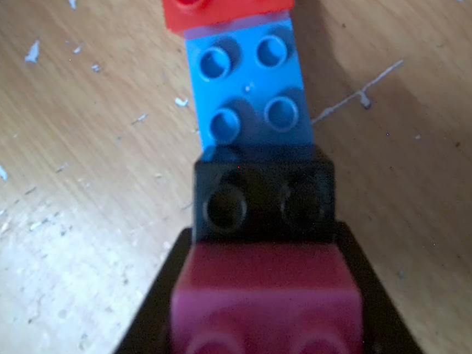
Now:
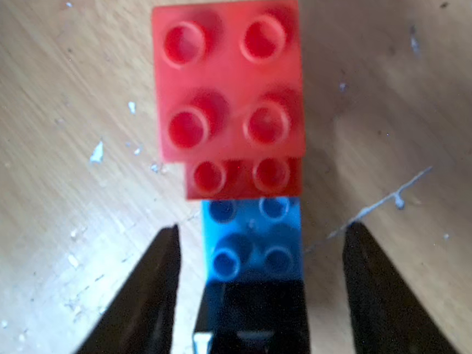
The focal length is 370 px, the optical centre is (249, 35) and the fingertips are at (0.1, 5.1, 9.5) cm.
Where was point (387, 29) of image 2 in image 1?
out of view
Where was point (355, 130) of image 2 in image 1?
[317, 23]
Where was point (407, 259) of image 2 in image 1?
[375, 163]
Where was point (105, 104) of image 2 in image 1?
out of view
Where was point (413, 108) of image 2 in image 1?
out of view
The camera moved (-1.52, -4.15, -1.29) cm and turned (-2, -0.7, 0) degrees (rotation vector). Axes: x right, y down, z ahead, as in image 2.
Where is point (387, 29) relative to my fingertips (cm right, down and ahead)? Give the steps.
Same point in image 1: out of view, so can't triangulate
Depth by eye: about 14.1 cm
Right of the camera = (x - centre x) * depth / focal length = (387 - 249) * 14.1 / 370 = 5.3 cm
Down from the camera = (y - centre y) * depth / focal length = (29 - 35) * 14.1 / 370 = -0.2 cm
Offset = (right, down, depth) - fingertips = (5.3, -0.2, 14.1) - (0.1, 5.1, 9.5) = (5.2, -5.3, 4.6) cm
Between the fingers? no
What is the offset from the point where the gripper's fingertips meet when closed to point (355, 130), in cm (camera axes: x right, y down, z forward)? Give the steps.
Same point in image 1: (317, 23)
Lens distortion: small
With the camera's turn undone = (317, 23) rotated by (2, 0.7, 0) degrees = (322, 10)
Parallax in y = 10 - 130 = -120 px
Pixels from centre = 10 - 35 = -25 px
Depth = (focal length * move down - pixels from centre * move ahead) / parallax = (370 * (-4.15) - (-25) * (-1.29)) / (-120) = (-1535.5 - 32.25) / (-120) = -1567.75 / (-120) = 13.1 cm
Right of the camera: about 3.7 cm
Down from the camera: about 3.1 cm
Offset = (right, down, depth) - fingertips = (3.7, 3.1, 13.1) - (0.1, 5.1, 9.5) = (3.6, -2.0, 3.6) cm
Between the fingers? no
